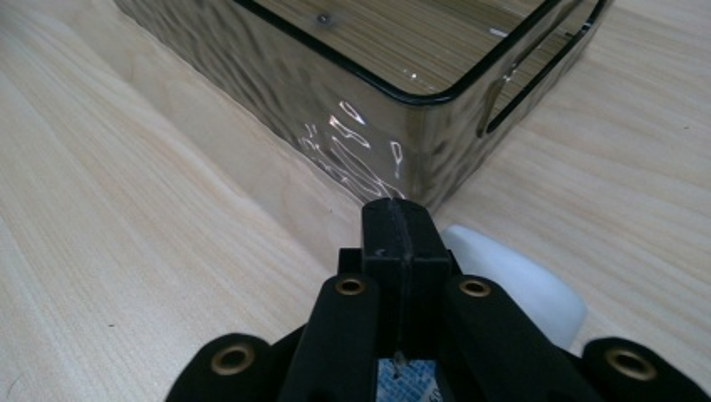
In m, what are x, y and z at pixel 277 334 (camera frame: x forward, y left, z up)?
(0.136, 0.029, -0.050)

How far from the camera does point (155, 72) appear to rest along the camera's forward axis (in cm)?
21.1

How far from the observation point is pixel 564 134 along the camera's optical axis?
0.554 ft

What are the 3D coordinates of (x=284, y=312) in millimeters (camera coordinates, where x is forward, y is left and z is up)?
(140, 27, -43)

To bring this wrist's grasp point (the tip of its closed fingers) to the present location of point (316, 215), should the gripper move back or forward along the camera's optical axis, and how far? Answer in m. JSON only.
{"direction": "forward", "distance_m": 0.047}

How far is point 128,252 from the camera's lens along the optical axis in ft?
0.517

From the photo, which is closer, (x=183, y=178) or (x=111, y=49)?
(x=183, y=178)

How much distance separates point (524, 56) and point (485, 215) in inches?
2.63

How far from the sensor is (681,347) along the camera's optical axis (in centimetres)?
12.4

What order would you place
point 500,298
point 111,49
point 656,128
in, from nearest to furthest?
1. point 500,298
2. point 656,128
3. point 111,49

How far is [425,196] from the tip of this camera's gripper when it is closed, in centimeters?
1.9

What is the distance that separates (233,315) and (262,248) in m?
0.029

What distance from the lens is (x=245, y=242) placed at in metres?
0.155

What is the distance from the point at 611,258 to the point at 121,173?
0.725 ft

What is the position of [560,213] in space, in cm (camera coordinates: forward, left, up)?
(15.1, -8.6, -0.5)

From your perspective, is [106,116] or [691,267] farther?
[106,116]

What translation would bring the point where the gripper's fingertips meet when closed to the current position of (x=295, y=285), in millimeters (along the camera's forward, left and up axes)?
(32, 32, -25)

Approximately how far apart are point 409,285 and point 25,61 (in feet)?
0.930

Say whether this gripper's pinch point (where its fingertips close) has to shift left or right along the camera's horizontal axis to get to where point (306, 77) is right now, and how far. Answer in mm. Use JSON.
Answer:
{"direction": "left", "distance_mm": 24}

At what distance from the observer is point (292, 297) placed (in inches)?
5.62

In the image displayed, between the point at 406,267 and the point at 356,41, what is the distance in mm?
170

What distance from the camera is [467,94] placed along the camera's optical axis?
0.089 metres

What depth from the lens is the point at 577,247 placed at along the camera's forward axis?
144 mm

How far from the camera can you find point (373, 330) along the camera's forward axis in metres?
0.060

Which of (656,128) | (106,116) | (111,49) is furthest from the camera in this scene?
(111,49)

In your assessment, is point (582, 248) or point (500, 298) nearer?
point (500, 298)

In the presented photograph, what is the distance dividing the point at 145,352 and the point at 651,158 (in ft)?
0.740
